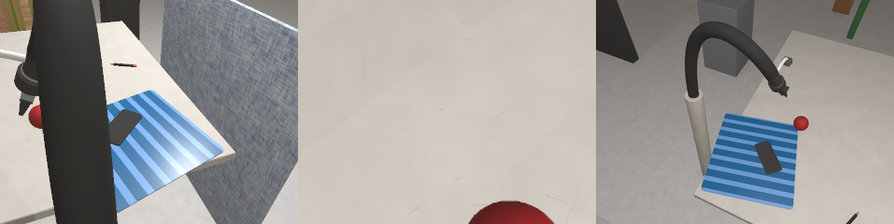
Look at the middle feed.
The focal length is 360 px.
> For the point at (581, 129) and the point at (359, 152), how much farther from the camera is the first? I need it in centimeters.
about 8.4 cm
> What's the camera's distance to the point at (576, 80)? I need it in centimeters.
about 36.3 cm
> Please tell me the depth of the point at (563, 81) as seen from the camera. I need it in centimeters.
about 35.7 cm
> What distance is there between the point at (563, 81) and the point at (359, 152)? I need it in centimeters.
about 20.0 cm
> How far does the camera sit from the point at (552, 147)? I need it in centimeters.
about 33.5 cm
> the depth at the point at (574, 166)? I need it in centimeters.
about 33.8 cm
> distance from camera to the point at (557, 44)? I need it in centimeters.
about 36.5 cm
